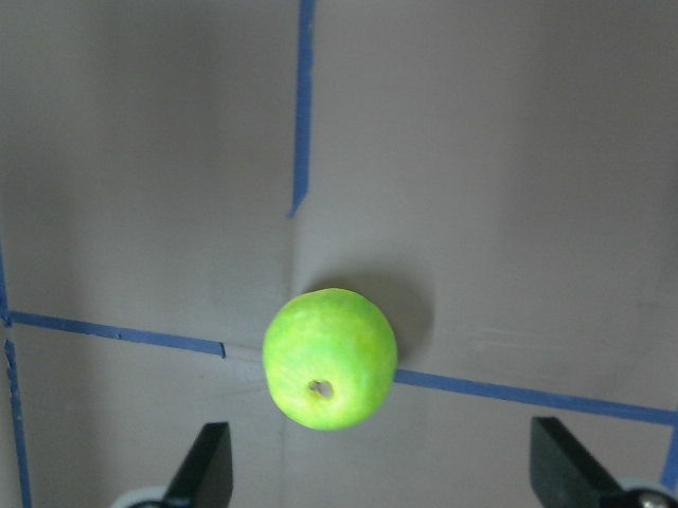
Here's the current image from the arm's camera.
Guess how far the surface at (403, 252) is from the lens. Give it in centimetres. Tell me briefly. Approximately 30.7 cm.
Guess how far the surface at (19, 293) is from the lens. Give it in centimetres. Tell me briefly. Approximately 38.4 cm.
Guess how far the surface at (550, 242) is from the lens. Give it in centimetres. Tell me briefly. Approximately 28.5 cm.
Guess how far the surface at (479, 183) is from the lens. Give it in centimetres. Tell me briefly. Approximately 28.6 cm.
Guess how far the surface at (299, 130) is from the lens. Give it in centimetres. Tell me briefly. Approximately 30.3 cm.
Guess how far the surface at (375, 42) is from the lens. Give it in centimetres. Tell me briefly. Approximately 28.1 cm.
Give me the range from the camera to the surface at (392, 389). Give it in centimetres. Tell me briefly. Close to 33.0 cm.
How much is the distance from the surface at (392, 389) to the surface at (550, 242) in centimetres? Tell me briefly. Roughly 13.8 cm in a straight line.
